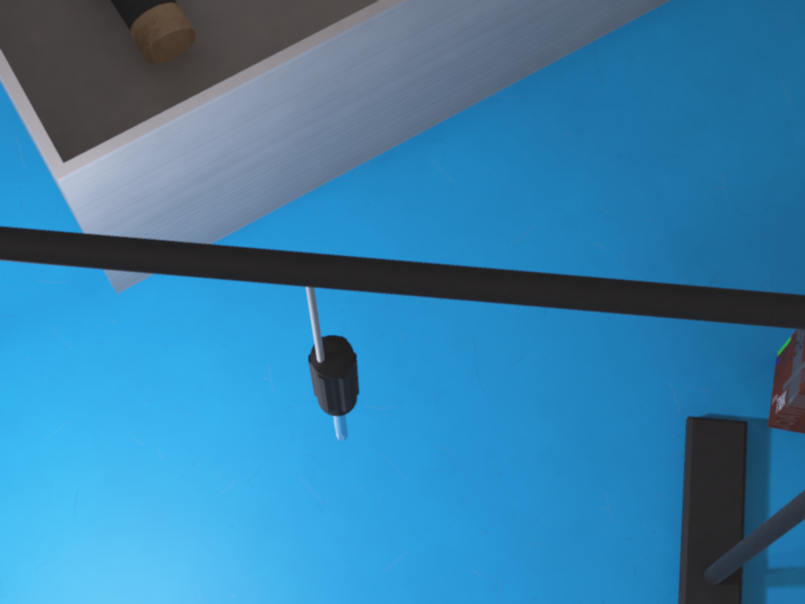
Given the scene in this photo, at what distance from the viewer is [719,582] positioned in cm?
86.2

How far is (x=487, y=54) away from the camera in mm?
896

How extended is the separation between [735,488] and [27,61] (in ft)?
1.434

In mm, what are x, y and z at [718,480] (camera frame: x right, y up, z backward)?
(158, -89, -882)

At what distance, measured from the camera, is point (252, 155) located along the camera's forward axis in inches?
33.44

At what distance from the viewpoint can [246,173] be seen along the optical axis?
86.6 cm

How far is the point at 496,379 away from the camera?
2.980ft

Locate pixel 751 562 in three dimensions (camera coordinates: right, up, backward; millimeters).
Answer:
(175, -130, -882)

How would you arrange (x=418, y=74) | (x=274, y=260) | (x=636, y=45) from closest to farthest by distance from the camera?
1. (x=274, y=260)
2. (x=418, y=74)
3. (x=636, y=45)

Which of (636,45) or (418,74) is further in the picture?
(636,45)

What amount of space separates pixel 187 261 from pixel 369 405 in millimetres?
471

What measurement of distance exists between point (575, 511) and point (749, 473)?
0.091 m

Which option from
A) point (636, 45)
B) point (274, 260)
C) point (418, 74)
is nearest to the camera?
point (274, 260)

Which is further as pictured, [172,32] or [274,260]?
[172,32]

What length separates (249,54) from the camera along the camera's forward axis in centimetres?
95.6

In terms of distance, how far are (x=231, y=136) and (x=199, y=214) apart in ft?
0.252

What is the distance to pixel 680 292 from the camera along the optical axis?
0.437 meters

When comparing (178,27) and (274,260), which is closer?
(274,260)

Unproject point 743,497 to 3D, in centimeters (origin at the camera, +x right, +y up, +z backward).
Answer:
(17.0, -9.7, -88.0)

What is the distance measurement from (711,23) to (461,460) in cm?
28.0

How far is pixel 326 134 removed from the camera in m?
0.876

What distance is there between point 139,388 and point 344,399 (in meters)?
0.370

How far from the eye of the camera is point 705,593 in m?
0.866
